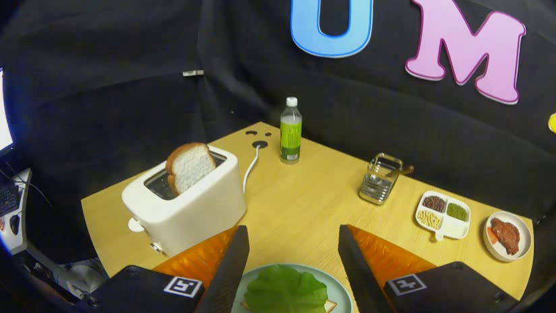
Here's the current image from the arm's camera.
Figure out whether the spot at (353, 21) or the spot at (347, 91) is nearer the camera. spot at (353, 21)
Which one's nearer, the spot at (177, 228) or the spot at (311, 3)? spot at (177, 228)
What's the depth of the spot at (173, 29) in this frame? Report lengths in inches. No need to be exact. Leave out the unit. 30
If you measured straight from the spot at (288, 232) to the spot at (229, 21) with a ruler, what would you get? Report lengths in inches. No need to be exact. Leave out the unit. 39
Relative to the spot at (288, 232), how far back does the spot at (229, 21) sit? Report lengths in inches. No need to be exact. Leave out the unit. 15
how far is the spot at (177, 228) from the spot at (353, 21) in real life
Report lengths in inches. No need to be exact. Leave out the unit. 29
